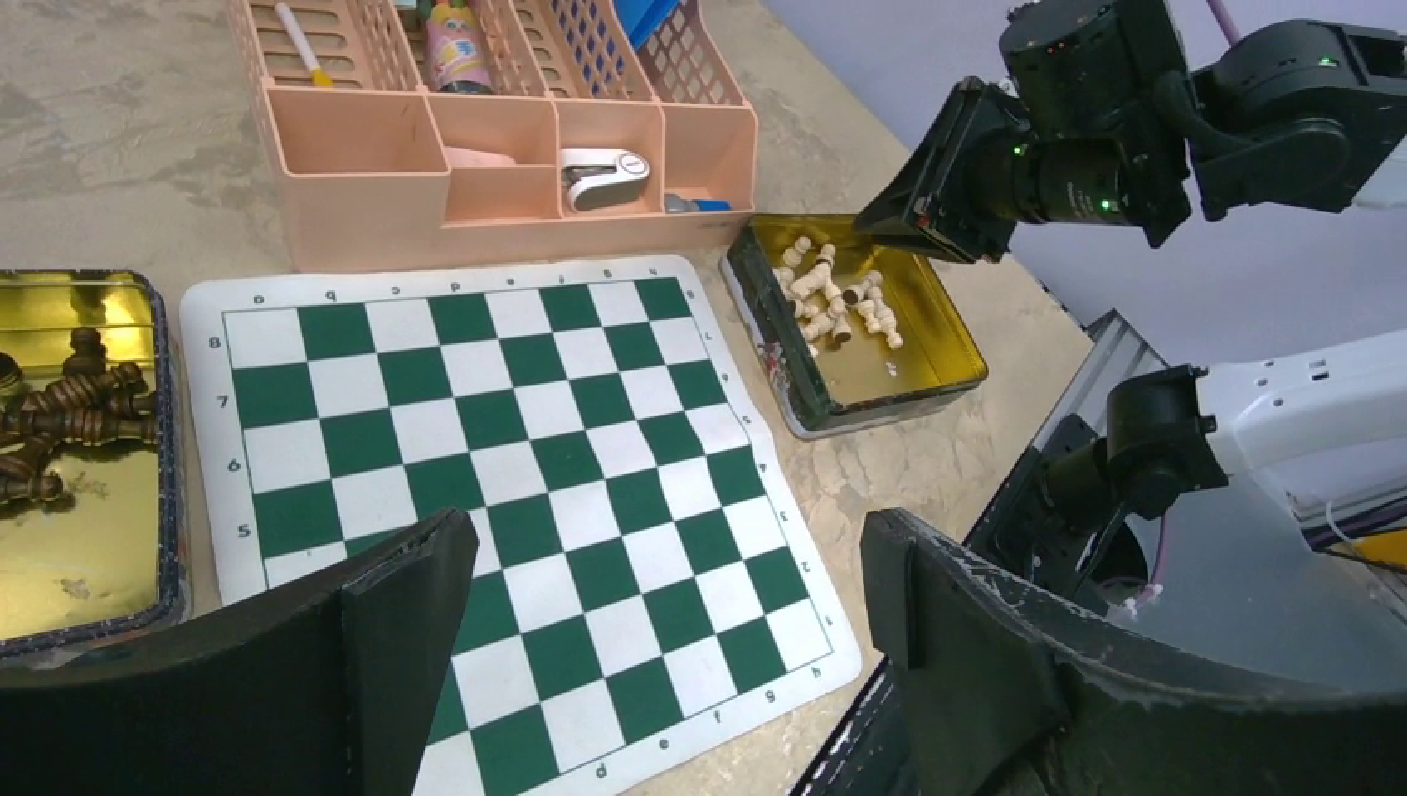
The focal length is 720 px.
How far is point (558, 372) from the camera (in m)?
0.469
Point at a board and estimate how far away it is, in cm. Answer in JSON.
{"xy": [520, 393], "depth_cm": 45.1}
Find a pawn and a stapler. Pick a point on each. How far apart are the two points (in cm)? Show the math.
Pawn: pixel (85, 364), depth ≈ 34.5 cm
Stapler: pixel (603, 173), depth ≈ 50.6 cm
Difference in the image plane ≈ 27.1 cm
Depth difference = 50.6 − 34.5 = 16.1 cm
Straight-line distance = √(difference in the image plane² + depth difference²) = √(27.1² + 16.1²) = 31.5 cm
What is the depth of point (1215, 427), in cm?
46.4
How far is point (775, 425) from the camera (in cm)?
52.7
